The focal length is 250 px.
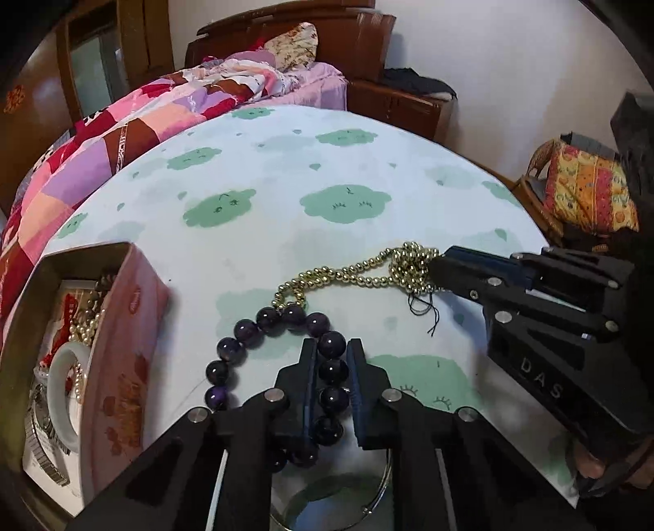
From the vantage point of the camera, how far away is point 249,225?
0.181 meters

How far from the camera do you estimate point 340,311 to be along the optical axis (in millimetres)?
143

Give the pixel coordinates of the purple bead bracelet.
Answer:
(282, 323)

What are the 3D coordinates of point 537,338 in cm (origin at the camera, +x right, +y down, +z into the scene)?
(7.2, 2.0, 6.4)

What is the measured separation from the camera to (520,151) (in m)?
1.068

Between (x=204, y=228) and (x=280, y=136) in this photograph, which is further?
(x=280, y=136)

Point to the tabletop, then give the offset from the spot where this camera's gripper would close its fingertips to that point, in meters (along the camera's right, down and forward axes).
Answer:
(286, 172), offset (-0.040, -0.138, 0.089)

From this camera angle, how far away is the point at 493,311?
89 mm

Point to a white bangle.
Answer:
(61, 392)

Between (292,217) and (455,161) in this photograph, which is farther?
(455,161)

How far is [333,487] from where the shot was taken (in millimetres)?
88

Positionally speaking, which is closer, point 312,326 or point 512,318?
point 512,318

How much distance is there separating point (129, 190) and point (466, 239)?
35.5 centimetres

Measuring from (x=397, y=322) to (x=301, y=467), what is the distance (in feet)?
0.306

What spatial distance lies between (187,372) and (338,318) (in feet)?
0.304

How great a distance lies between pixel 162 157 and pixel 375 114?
124.1 cm

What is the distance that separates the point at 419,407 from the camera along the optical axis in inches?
2.73

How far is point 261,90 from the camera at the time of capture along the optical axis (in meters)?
0.813

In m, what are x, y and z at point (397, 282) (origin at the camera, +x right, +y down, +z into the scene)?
(0.042, 0.001, 0.152)

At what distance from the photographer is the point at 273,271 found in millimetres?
158
